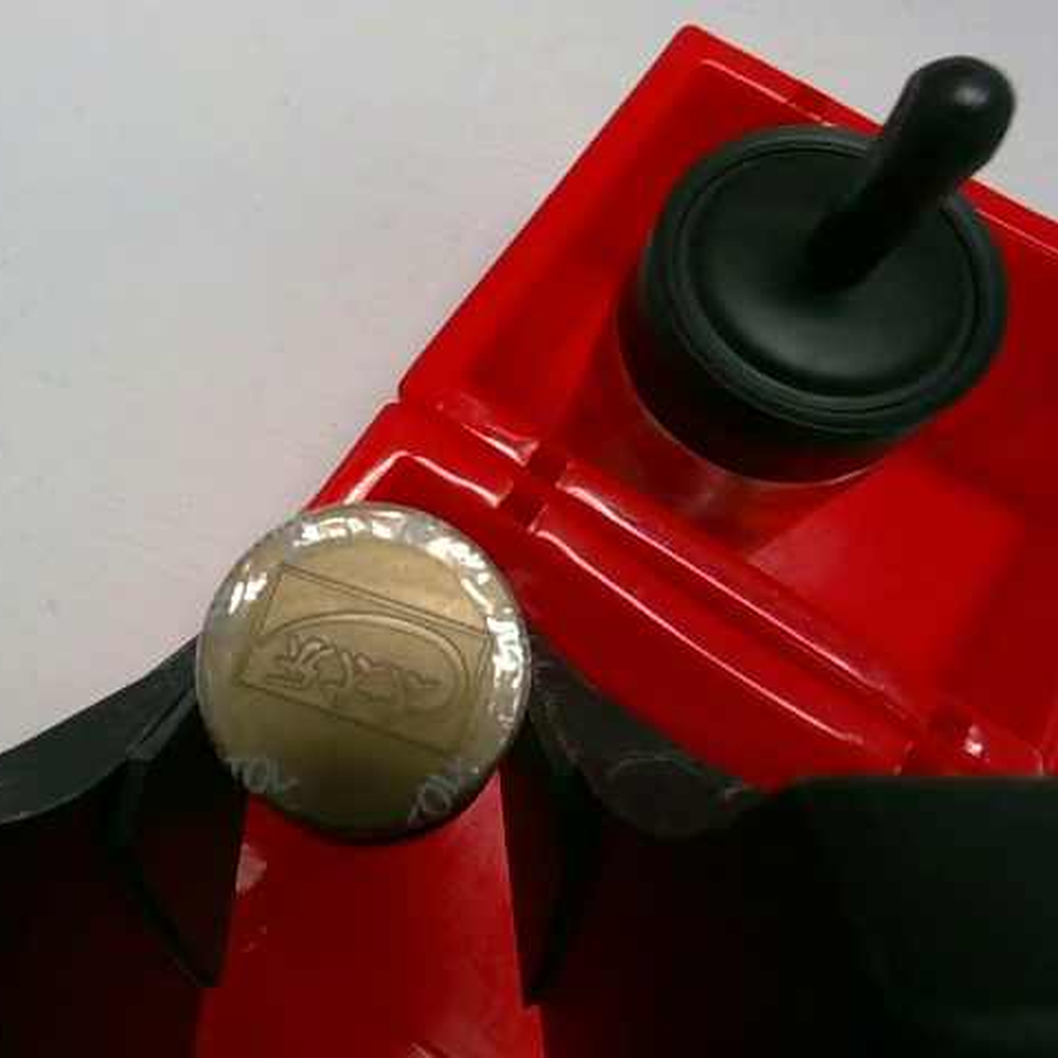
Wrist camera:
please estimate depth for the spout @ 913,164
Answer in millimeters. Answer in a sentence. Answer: Measured from the camera, the spout @ 913,164 is 116 mm away.
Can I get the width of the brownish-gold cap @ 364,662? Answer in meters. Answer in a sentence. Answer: The brownish-gold cap @ 364,662 is roughly 0.036 m across.
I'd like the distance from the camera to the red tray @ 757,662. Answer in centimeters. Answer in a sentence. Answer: Seen from the camera, the red tray @ 757,662 lies at a depth of 16.2 cm.
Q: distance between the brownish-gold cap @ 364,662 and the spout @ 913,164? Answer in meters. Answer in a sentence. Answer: The brownish-gold cap @ 364,662 and the spout @ 913,164 are 0.100 m apart.
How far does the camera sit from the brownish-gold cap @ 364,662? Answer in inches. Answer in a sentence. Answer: The brownish-gold cap @ 364,662 appears at a camera distance of 3.6 in.
